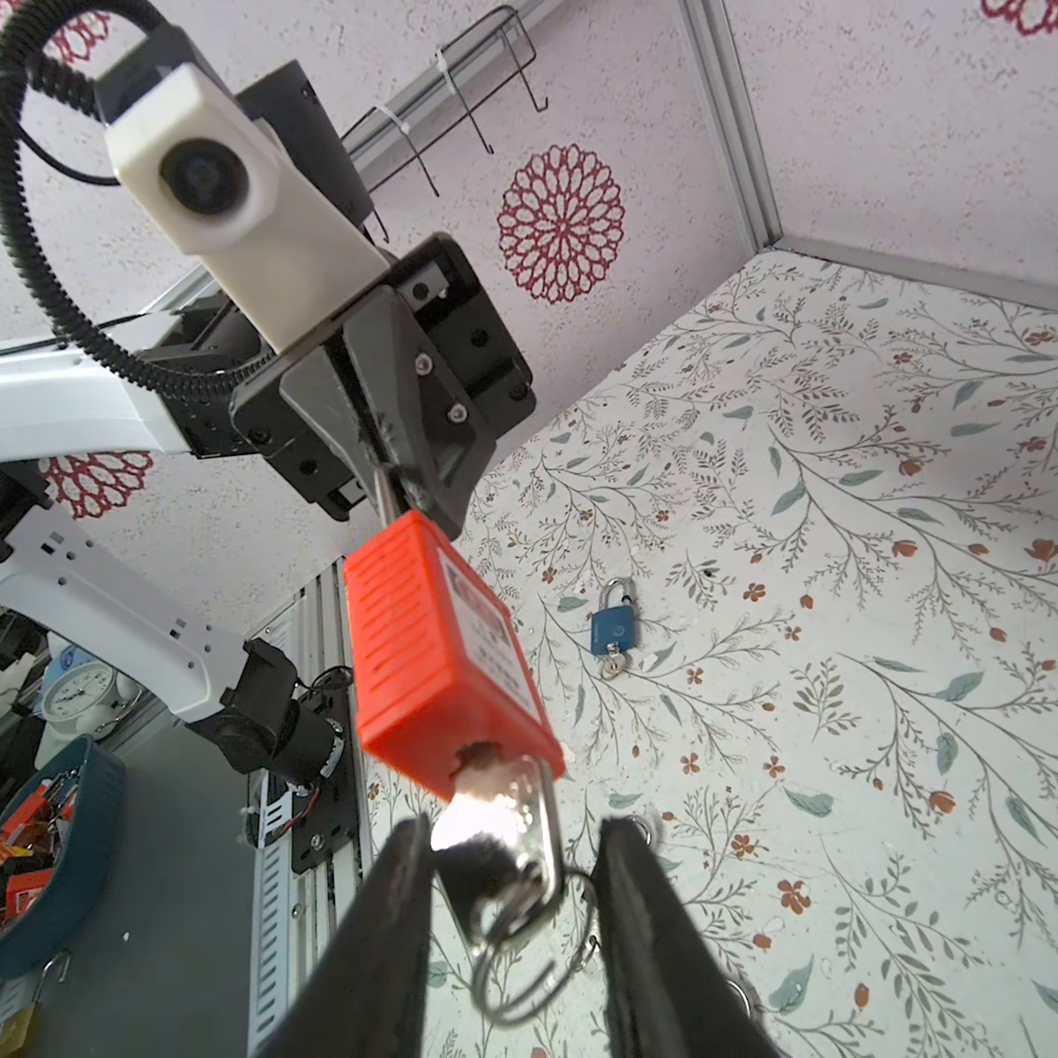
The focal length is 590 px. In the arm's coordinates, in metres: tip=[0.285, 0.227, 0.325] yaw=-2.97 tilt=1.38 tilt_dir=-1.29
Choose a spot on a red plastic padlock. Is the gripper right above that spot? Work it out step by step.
Red plastic padlock: at (442, 659)
Where the gripper would land: (510, 851)
Gap right in the image ≈ 0.000 m
Gap up in the image ≈ 0.019 m
Image right, in the arm's axes = (cos(yaw), sin(yaw)) = (cos(-2.97), sin(-2.97)) = (-0.985, -0.171)
Image up, in the arm's axes = (-sin(yaw), cos(yaw)) = (0.171, -0.985)
Move = gap right × image right + gap up × image up = 0.000 × (-0.985, -0.171) + 0.019 × (0.171, -0.985) = (0.003, -0.019) m
Target = tip + move = (0.285, 0.227) + (0.003, -0.019) = (0.288, 0.208) m
Length of the move = √(0.003² + (-0.019)²) = 0.019 m
Lined up (within 0.02 m)? 0.019 < 0.02, so yes
